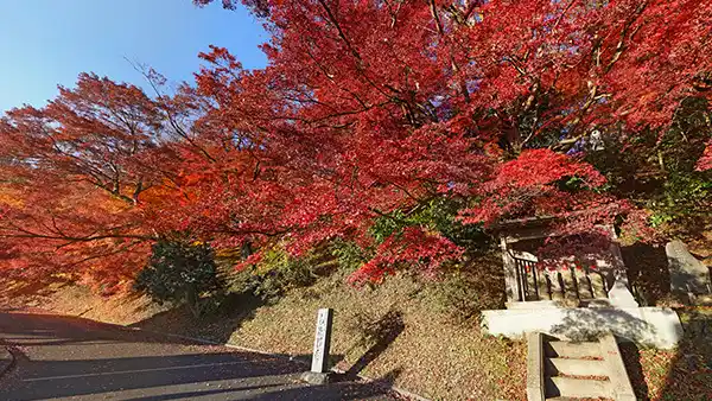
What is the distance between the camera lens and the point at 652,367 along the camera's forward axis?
4707 millimetres

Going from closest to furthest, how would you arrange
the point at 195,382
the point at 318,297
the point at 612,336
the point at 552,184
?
the point at 612,336
the point at 195,382
the point at 552,184
the point at 318,297

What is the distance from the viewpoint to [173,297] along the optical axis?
11.1 m

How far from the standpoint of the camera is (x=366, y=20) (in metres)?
8.05

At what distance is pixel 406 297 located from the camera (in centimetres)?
800

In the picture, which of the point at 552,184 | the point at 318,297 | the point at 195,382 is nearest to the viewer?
the point at 195,382

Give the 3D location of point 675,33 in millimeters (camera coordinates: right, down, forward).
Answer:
(5394, -2812, 5559)

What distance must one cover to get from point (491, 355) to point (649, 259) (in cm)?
410

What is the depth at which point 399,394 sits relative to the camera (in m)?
5.53

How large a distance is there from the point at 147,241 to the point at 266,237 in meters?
5.98

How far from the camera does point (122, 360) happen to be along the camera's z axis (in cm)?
754

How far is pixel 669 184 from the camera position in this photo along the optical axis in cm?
689

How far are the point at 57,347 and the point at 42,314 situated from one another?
9.18 m

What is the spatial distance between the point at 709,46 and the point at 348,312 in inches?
332

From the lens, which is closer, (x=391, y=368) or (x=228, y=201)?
(x=391, y=368)

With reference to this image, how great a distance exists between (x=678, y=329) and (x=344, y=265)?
7151 millimetres

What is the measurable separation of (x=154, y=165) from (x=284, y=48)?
6882mm

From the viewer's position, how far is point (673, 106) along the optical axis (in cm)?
593

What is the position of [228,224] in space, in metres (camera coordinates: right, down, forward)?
(-3.18, 0.61, 8.22)

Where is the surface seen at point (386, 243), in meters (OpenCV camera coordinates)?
(0.65, 0.93, 7.05)

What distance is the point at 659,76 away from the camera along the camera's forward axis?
219 inches

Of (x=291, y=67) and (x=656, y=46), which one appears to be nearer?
(x=656, y=46)

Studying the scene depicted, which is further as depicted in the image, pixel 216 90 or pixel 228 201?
pixel 216 90
